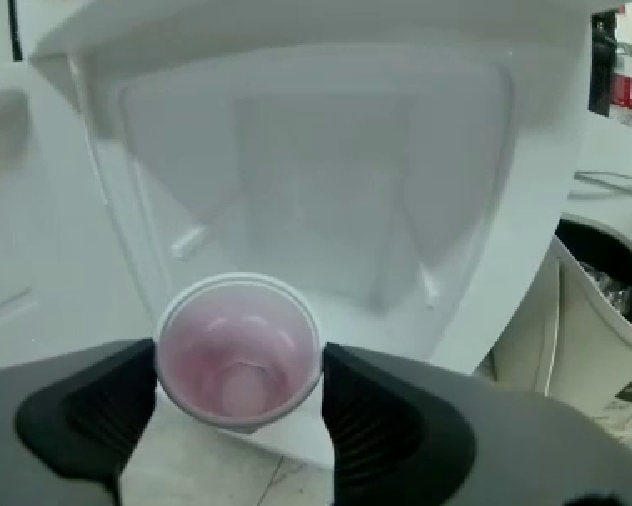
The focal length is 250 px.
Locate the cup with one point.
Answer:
[235,356]

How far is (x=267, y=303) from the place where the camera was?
104mm

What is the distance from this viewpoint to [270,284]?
0.103 metres

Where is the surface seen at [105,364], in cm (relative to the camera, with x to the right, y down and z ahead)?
(-5.6, 3.4, 5.2)

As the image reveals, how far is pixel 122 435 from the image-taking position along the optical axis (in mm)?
55

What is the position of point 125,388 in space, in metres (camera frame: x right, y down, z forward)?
(-0.054, 0.043, 0.058)

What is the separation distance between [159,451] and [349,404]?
0.348 meters

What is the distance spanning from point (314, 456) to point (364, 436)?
23.8 centimetres

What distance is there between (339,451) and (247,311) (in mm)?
63

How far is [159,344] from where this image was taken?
0.260 ft

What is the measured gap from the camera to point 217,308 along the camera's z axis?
0.099 metres

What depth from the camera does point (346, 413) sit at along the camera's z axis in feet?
0.257

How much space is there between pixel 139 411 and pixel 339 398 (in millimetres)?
68

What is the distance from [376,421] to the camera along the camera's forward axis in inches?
2.62

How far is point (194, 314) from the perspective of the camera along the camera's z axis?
9.4cm
